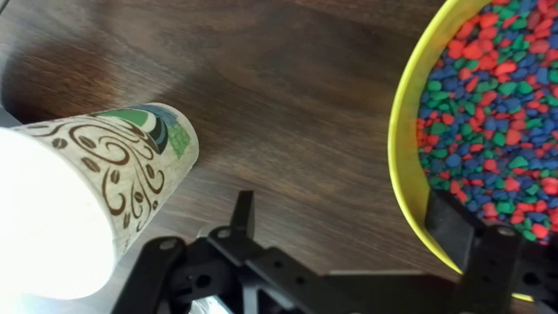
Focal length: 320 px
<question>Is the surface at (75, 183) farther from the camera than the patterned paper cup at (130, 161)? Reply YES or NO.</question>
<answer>NO.</answer>
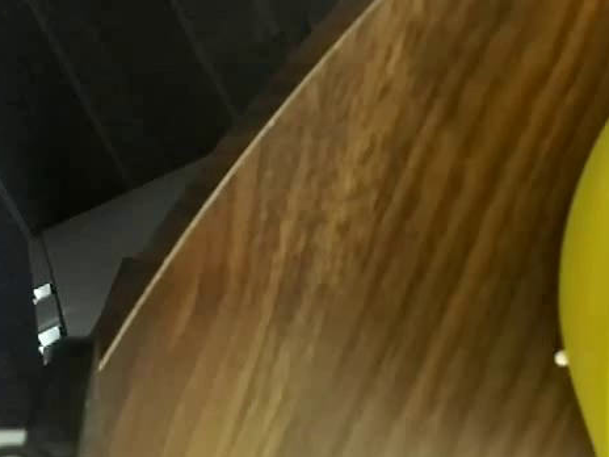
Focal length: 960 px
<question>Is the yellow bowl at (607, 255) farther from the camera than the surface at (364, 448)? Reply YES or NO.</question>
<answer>NO.</answer>
